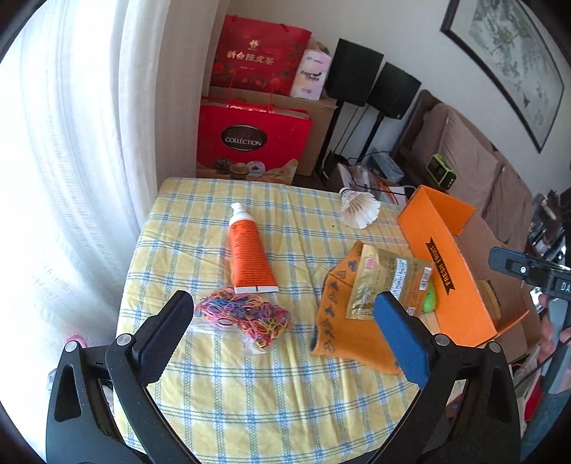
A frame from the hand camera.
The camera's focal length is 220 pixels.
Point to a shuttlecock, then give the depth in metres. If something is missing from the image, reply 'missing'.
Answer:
<359, 211>, 0.367 m
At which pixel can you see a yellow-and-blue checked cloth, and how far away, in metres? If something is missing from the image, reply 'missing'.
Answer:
<250, 392>, 0.161 m
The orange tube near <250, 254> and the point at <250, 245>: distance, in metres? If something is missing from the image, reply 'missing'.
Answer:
0.012
